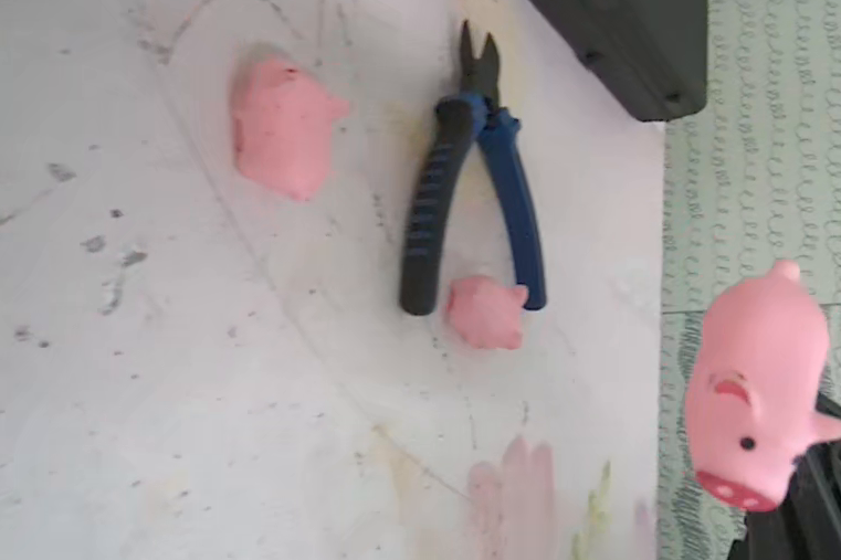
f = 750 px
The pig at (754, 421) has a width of 2.8 cm.
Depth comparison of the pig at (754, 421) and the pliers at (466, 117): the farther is the pliers.
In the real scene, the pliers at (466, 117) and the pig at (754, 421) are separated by 25.0 cm, point to point.
